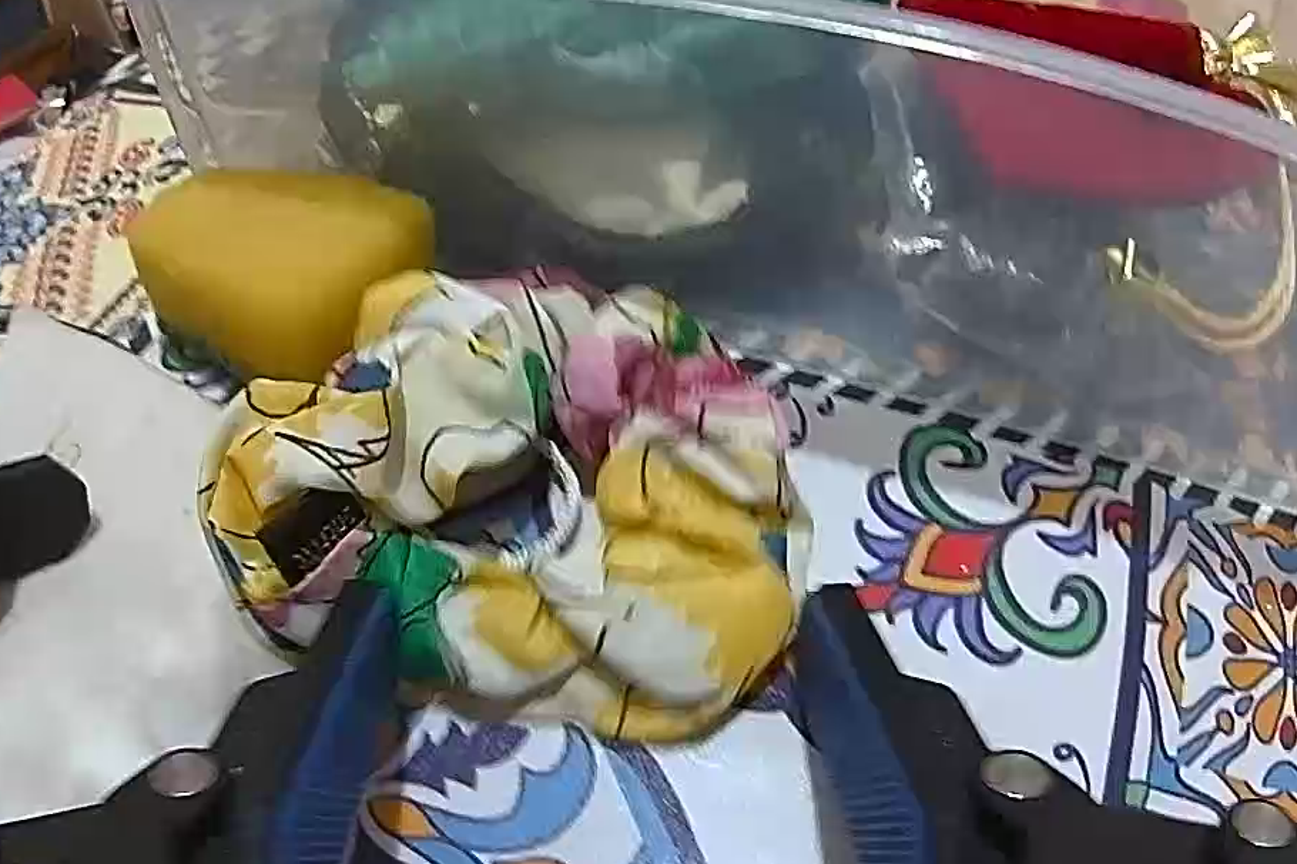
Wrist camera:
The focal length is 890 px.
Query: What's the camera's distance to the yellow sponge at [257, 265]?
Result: Depth: 15.4 cm.
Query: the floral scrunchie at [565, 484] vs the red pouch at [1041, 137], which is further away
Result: the floral scrunchie
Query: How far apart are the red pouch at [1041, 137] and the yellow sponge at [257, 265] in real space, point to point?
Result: 13.2 cm
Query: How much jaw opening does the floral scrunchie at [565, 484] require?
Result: 8.8 cm wide.
